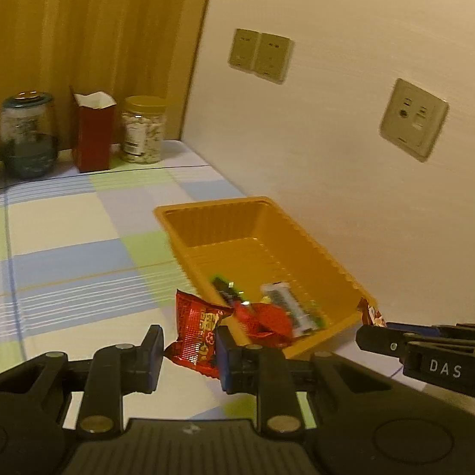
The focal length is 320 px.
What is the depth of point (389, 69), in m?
0.33
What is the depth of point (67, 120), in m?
0.64
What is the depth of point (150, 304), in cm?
40.2
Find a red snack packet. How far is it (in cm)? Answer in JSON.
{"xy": [196, 333], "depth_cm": 15.7}
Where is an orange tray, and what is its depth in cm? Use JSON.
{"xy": [335, 271], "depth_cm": 42.3}
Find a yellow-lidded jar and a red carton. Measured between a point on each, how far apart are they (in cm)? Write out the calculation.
Yellow-lidded jar: pixel (143, 129), depth ≈ 64.8 cm
Red carton: pixel (92, 129), depth ≈ 57.4 cm
Offset across the image ≈ 9.4 cm
Depth offset = 64.8 − 57.4 = 7.4 cm
Distance = √(offset across the image² + depth offset²) = √(9.4² + 7.4²) = 12.0 cm
